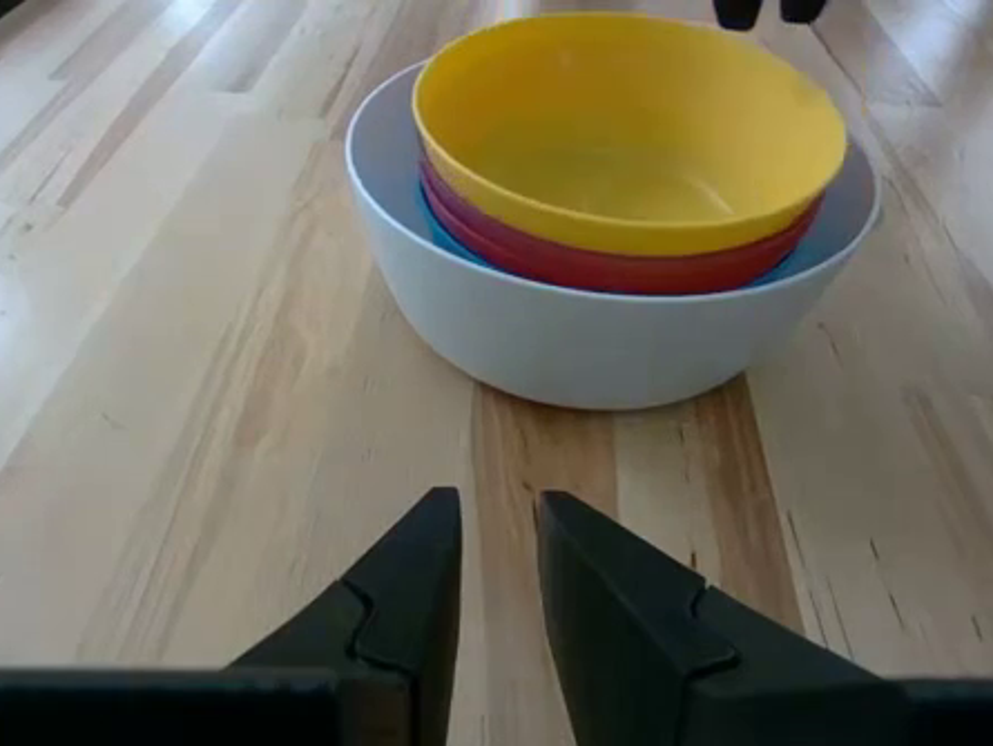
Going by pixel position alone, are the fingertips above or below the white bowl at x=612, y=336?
below
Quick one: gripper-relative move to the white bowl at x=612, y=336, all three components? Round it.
right 3 centimeters, up 1 centimeter, forward 8 centimeters
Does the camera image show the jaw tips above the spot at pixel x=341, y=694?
yes
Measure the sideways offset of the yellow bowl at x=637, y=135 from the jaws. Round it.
right 6 centimeters
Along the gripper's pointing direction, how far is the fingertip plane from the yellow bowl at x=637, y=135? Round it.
18 centimeters
